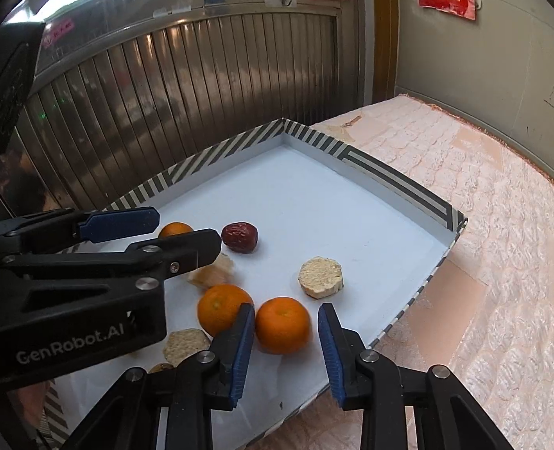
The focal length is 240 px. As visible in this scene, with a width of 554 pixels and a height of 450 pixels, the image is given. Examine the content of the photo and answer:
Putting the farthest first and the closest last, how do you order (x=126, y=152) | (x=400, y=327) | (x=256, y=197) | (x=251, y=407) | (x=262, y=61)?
(x=262, y=61) > (x=126, y=152) > (x=256, y=197) > (x=400, y=327) > (x=251, y=407)

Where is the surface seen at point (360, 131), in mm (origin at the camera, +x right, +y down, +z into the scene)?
(117, -135, 312)

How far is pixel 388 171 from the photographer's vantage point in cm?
18.6

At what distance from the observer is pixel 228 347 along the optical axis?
8.1 centimetres

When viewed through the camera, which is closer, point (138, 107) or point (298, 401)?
point (298, 401)

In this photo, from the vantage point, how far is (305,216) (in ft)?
0.653

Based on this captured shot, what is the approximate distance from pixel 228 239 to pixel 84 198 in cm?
27.9

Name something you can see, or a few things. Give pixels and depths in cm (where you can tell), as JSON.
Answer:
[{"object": "pink quilted cloth", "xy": [495, 215]}, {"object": "orange", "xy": [283, 325], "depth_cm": 10.8}, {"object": "beige round slice", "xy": [320, 277], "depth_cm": 14.1}]

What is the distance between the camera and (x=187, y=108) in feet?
1.085

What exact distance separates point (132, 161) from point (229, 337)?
1.093 ft

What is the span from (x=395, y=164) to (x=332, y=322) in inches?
8.72

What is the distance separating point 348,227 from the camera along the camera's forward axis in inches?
7.35

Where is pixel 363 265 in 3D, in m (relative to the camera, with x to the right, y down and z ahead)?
(0.061, 0.028, 0.161)

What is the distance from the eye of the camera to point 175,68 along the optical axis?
0.279 m

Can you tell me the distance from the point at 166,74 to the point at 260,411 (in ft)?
1.305

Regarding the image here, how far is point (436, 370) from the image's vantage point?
0.186 feet

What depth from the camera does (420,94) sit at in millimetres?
534
